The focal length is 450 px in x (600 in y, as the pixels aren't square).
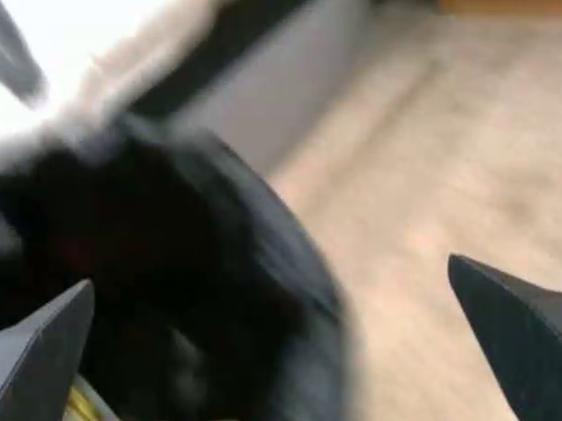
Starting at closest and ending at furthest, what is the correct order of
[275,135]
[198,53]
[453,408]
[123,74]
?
[453,408] → [123,74] → [198,53] → [275,135]

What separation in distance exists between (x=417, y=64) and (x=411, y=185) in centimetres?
36.7

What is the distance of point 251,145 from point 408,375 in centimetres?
48.3

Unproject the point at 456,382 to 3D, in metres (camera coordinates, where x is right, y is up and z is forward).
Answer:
(0.211, -0.157, 0.559)

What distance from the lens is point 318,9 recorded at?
1.03m

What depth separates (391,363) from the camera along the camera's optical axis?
0.59 meters

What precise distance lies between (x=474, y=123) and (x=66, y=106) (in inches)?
28.64

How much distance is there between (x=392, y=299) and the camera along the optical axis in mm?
659

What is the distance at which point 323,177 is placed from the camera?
2.893ft

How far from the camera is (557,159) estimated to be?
30.75 inches

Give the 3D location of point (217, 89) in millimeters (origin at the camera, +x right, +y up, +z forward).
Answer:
(-119, 169, 831)

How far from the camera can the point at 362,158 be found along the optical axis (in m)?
0.90

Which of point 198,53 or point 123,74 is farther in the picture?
point 198,53

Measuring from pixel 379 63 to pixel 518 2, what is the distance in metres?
0.34

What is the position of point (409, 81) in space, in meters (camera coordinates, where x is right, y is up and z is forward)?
(0.287, 0.218, 1.051)

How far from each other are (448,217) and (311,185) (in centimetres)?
25.2

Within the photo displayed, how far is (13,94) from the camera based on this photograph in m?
0.53

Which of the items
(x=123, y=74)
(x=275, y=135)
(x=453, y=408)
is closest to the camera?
(x=453, y=408)

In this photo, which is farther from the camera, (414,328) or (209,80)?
(209,80)

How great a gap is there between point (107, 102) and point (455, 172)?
59.1 centimetres

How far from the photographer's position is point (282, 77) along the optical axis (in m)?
0.95

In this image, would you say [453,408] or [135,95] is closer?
[453,408]

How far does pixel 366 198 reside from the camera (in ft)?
2.68
